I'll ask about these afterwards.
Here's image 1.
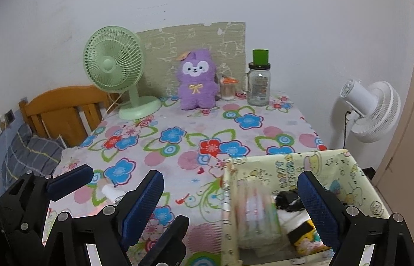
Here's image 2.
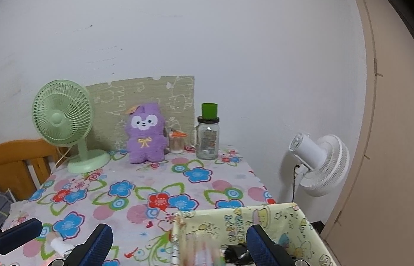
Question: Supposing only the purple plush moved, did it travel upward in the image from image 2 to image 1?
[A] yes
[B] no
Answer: [A]

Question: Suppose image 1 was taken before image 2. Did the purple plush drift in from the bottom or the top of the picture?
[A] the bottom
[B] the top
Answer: [B]

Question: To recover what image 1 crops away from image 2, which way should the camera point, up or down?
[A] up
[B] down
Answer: [A]

